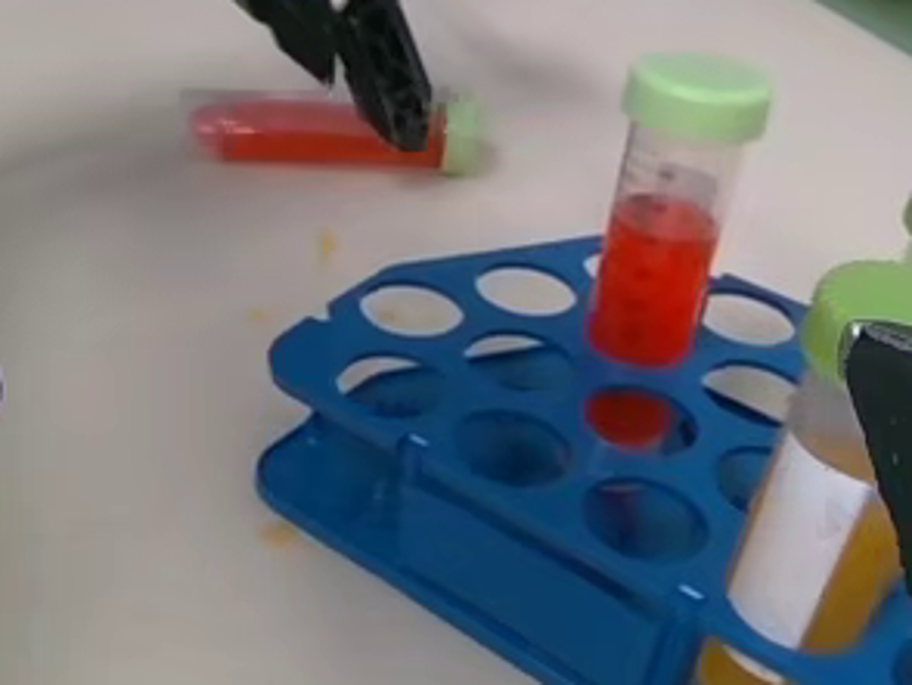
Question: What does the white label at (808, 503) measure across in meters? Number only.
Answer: 0.016

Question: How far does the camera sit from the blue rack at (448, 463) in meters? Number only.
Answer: 0.284

